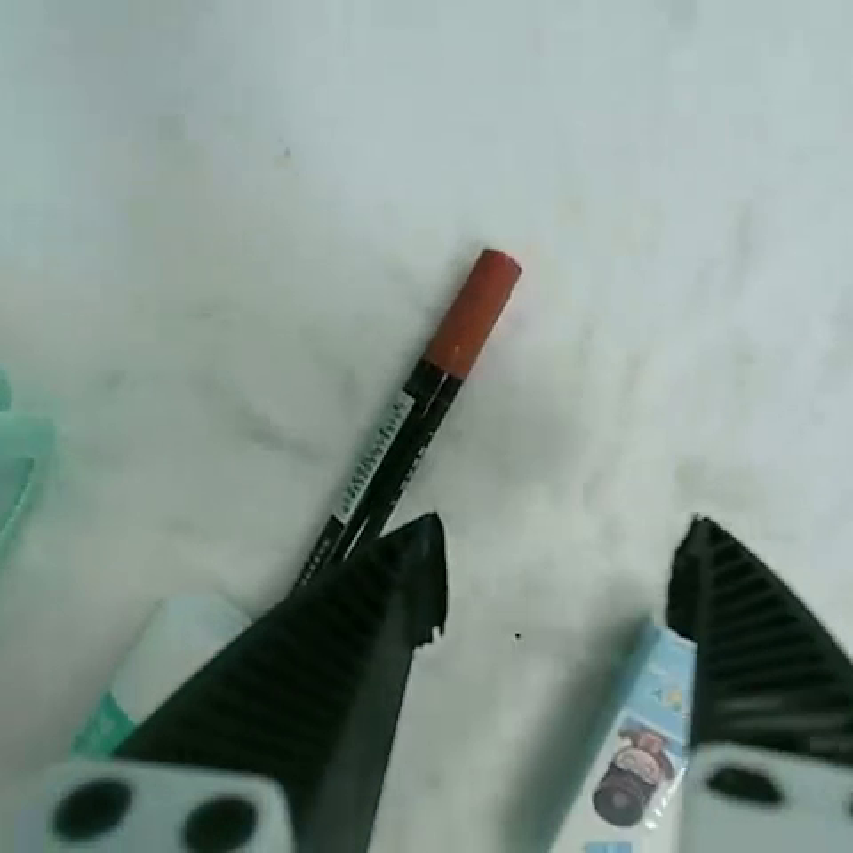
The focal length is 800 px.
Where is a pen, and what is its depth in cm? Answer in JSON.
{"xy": [416, 407], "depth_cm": 15.8}
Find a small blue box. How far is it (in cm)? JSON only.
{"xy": [633, 757], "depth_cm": 14.4}
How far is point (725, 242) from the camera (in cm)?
16.2
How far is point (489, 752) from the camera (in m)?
0.162
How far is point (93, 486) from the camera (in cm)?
17.0
